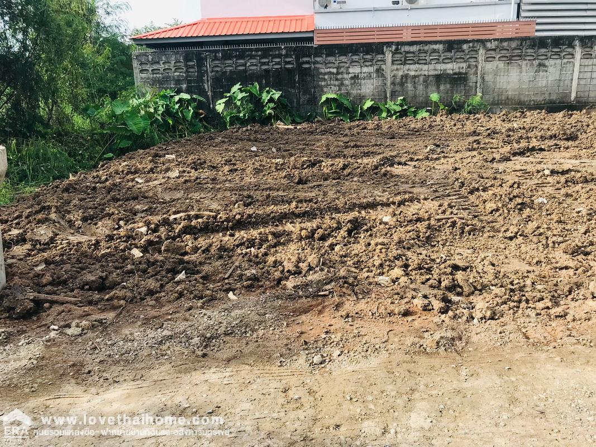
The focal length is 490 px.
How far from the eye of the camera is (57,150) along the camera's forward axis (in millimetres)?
7824

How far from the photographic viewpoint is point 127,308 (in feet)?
10.8

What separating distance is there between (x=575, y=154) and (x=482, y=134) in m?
1.51

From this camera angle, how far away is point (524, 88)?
33.0ft

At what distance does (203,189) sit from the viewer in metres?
5.84

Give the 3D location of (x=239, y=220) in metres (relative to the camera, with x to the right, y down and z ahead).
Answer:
(-0.55, -0.03, 4.70)

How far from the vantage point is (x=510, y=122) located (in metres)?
8.77

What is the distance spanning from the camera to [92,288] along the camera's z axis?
355cm

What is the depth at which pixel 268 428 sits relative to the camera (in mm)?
2191

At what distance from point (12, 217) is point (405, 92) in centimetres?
772

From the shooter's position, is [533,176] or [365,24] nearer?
[533,176]

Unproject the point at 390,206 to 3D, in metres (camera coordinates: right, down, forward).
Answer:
(0.96, -0.18, 5.14)

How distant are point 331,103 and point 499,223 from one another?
239 inches

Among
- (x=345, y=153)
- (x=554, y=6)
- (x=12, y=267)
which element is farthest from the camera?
(x=554, y=6)

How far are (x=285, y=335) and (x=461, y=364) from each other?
3.30 feet

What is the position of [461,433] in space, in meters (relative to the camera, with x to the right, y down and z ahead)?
(0.70, 0.90, 2.11)

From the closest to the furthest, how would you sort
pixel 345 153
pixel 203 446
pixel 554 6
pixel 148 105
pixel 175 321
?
pixel 203 446, pixel 175 321, pixel 345 153, pixel 148 105, pixel 554 6

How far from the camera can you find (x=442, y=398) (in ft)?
7.71

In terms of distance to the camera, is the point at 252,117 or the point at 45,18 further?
the point at 252,117

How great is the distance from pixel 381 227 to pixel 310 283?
123cm

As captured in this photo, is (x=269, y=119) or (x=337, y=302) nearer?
(x=337, y=302)

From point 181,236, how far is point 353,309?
191 centimetres

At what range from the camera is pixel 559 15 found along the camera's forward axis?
12.8 m
